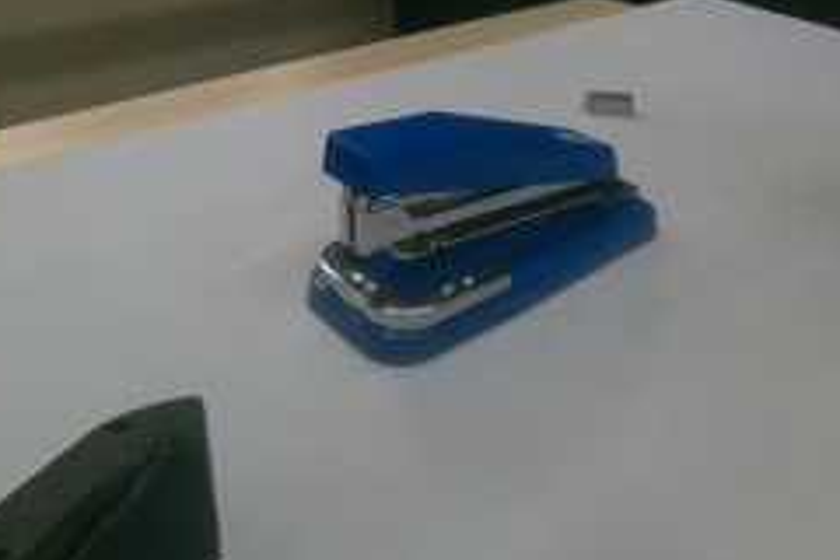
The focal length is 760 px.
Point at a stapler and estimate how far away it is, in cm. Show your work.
Pixel: (491, 211)
Opposite edges: (308, 286), (585, 136)
Span in the image = √((585 − 308)² + (286 − 136)²) = 315 px
Physical span ≈ 10.8 cm
Depth = focal length × physical span ÷ span in the image = 760 × 10.8 ÷ 315 = 26.1 cm
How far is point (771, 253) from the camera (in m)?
0.29
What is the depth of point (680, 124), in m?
0.39
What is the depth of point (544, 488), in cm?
19.8
